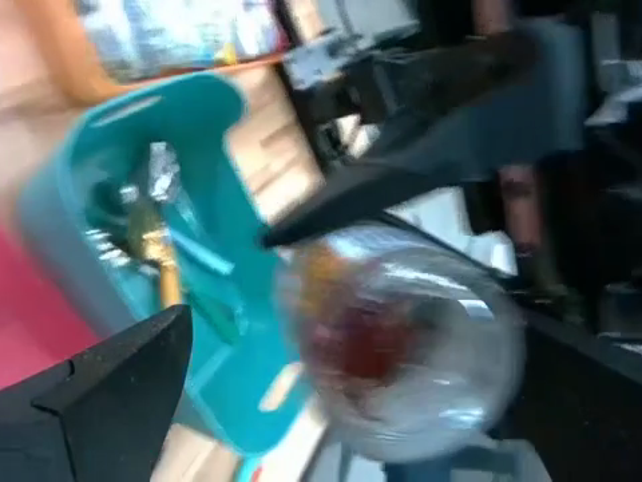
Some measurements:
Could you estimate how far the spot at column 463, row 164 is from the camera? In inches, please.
4.2 in.
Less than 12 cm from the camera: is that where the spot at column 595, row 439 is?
yes
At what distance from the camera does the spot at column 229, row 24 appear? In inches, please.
It's 17.2 in away.
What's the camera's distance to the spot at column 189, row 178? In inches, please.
The camera is 16.3 in from the spot at column 189, row 178.
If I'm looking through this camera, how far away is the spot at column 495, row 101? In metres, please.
About 0.102 m from the camera.
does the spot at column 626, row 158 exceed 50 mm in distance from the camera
yes
